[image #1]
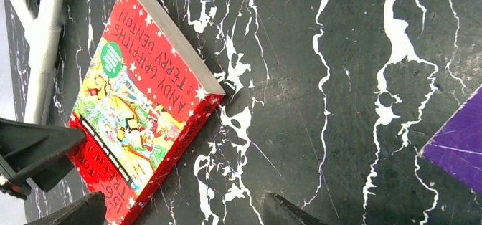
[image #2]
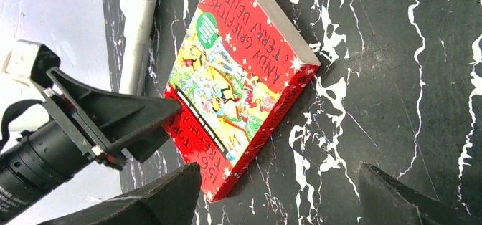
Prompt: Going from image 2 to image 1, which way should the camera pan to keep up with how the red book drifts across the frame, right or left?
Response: Left.

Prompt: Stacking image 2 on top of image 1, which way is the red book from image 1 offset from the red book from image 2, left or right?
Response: Left.

